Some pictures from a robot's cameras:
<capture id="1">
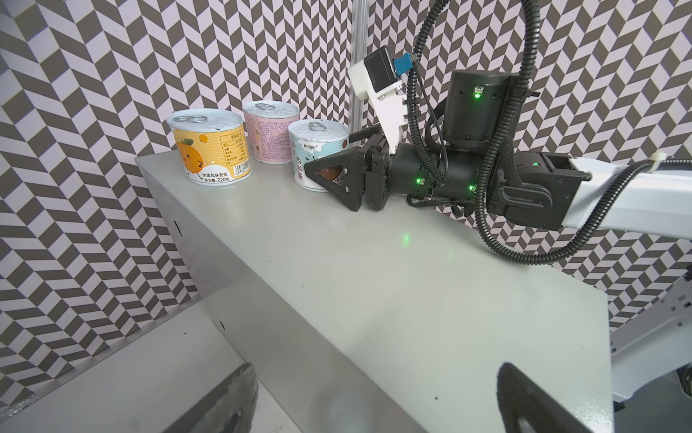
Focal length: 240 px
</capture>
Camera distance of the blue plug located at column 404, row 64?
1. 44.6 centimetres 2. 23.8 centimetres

2

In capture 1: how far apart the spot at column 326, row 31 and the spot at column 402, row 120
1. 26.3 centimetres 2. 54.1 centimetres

2

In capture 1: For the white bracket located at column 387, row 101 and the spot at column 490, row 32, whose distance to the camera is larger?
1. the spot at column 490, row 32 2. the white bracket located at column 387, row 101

1

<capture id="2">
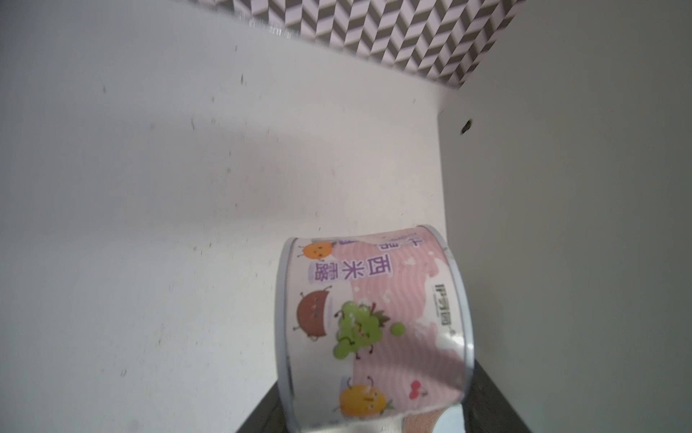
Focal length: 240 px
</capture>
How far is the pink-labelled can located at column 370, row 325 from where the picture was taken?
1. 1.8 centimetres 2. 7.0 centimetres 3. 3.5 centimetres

2

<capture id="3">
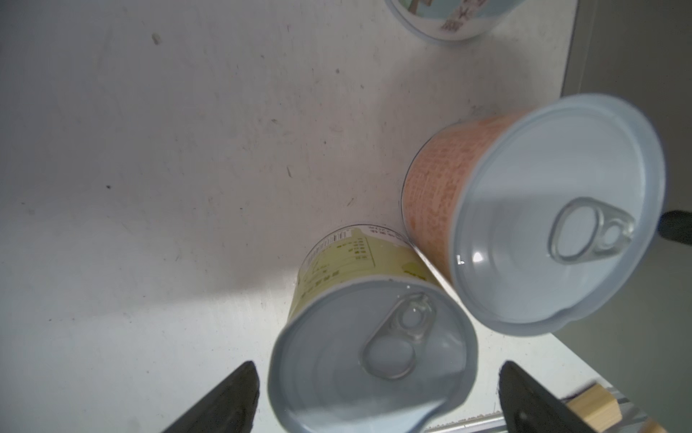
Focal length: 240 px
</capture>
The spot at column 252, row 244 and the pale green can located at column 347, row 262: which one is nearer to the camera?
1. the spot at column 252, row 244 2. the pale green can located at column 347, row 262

2

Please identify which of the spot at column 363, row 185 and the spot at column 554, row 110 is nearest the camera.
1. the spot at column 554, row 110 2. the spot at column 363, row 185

1

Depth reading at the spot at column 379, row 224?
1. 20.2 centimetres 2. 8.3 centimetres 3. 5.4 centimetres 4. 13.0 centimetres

4

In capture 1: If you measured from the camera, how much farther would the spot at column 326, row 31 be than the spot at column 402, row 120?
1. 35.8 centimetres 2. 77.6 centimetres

1

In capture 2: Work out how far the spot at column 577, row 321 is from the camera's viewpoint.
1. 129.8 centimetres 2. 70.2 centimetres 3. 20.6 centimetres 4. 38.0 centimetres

3

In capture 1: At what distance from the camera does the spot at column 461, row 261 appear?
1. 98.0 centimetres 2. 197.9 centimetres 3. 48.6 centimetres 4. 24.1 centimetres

4

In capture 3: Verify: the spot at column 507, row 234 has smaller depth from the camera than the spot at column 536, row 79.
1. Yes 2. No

1

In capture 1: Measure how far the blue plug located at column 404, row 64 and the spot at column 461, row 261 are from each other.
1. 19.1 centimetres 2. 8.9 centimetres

1

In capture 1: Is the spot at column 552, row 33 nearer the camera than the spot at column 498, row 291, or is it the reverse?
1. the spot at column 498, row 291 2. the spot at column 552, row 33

1

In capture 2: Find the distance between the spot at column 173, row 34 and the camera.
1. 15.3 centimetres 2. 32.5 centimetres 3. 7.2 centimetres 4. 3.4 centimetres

2

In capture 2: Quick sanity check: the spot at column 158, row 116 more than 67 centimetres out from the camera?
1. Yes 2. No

2

